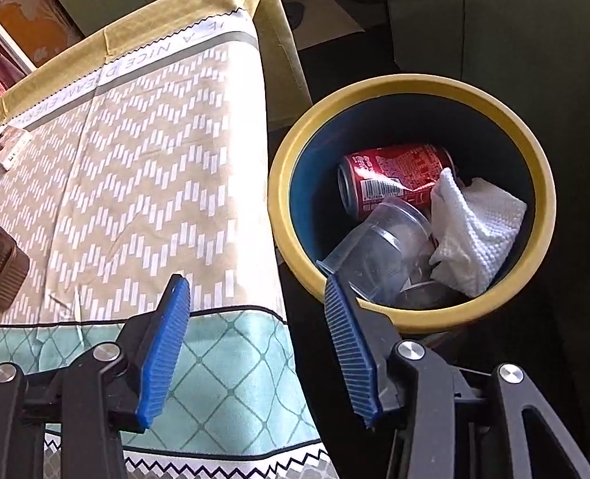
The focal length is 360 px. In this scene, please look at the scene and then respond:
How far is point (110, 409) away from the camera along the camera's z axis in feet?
0.20

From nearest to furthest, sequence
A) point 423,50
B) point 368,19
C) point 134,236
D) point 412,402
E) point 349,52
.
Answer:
1. point 412,402
2. point 134,236
3. point 423,50
4. point 368,19
5. point 349,52

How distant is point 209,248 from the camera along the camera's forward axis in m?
0.21

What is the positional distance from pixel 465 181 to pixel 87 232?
359mm

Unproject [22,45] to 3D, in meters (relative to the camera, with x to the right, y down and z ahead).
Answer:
(-1.094, -0.768, 0.960)

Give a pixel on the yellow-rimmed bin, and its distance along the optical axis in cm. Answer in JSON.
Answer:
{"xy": [538, 163], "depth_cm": 22.8}

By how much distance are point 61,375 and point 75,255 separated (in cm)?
20.8

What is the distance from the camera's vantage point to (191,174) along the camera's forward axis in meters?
0.25

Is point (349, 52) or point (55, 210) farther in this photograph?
point (349, 52)

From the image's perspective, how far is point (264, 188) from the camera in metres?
0.26

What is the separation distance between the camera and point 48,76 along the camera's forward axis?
0.41 meters

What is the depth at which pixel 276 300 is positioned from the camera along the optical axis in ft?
0.71

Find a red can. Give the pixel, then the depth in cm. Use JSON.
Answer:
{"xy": [393, 169], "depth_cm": 32.4}

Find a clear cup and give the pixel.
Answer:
(382,244)

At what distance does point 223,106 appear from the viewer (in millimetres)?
270

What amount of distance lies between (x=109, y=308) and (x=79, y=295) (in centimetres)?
3.4

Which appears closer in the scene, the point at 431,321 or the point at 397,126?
the point at 431,321

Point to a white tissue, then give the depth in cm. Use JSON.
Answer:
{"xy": [474, 233], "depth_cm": 25.1}

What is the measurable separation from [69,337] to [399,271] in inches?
10.31

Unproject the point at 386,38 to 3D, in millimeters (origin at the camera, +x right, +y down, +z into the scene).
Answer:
(345, -695, 1087)

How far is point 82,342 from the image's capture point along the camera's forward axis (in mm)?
205
